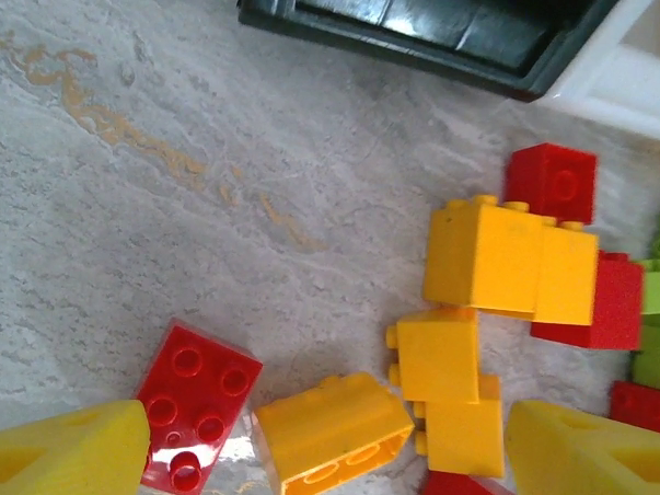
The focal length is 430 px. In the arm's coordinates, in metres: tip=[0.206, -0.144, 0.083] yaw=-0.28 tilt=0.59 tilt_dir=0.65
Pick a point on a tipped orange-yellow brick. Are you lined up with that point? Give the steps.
Tipped orange-yellow brick: pixel (335, 438)
Where the gripper would land: (266, 371)
Error right in the picture: about 0.019 m
Error up in the picture: about -0.019 m
Picture right, in the arm's axes = (cos(yaw), sin(yaw)) = (cos(-0.28), sin(-0.28)) = (0.961, -0.276)
Picture up, in the arm's axes = (-sin(yaw), cos(yaw)) = (0.276, 0.961)
Move = error right * picture right + error up * picture up = 0.019 * (0.961, -0.276) + (-0.019) * (0.276, 0.961) = (0.013, -0.024) m
Target = tip + move = (0.206, -0.144) + (0.013, -0.024) = (0.219, -0.168) m
Distance to move = sqrt(0.013^2 + (-0.024)^2) = 0.027 m
Lined up (within 0.02 m)? 0.027 >= 0.02, so no
